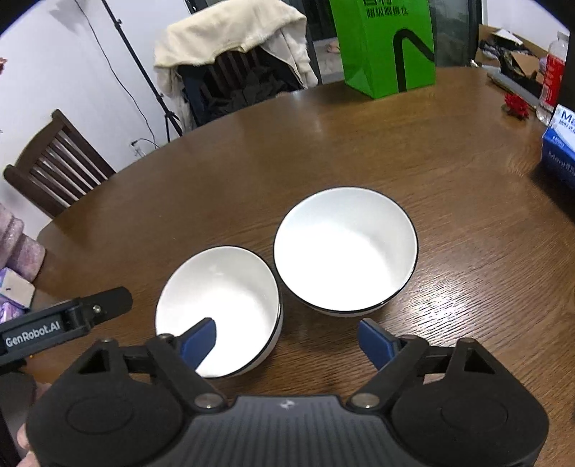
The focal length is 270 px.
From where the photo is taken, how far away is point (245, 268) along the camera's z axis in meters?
0.21

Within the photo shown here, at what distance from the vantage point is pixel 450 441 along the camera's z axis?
0.04 m

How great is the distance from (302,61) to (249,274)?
1.23 m

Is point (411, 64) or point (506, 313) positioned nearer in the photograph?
point (506, 313)

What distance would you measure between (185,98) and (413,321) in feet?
4.16

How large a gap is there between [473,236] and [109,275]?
1.598 feet

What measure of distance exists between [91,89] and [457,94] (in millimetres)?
1619

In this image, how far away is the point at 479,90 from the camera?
372 millimetres

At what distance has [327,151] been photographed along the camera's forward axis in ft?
1.16

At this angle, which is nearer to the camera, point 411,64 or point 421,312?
point 421,312

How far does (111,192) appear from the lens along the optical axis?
19.00 inches

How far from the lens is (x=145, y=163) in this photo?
495 millimetres

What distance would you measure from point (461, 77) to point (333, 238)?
57.2 centimetres

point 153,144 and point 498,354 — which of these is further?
point 153,144

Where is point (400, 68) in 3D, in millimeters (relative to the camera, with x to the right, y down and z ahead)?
(210, -360, 375)

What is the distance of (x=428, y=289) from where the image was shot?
223mm

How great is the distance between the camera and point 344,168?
1.073ft

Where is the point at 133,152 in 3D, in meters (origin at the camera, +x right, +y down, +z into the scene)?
(-0.920, -0.633, 1.301)

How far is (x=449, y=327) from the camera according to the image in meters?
0.20

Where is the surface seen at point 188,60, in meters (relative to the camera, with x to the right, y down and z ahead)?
(-0.421, -0.835, 0.834)

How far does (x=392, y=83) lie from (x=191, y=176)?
40.7cm

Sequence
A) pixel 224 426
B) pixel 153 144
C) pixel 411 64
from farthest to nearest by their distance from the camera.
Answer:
pixel 153 144 → pixel 411 64 → pixel 224 426

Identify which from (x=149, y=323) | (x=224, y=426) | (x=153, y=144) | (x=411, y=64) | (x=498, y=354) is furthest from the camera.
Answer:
(x=153, y=144)
